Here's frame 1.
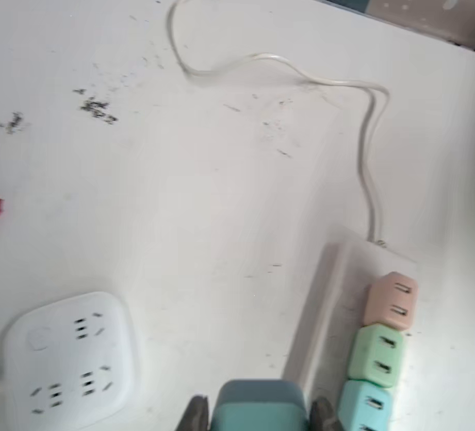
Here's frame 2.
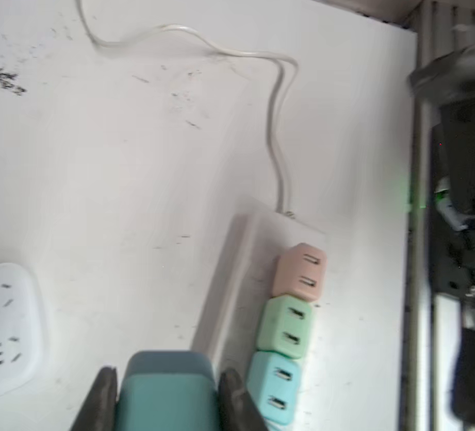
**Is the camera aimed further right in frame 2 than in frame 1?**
Yes.

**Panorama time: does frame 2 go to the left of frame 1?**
No.

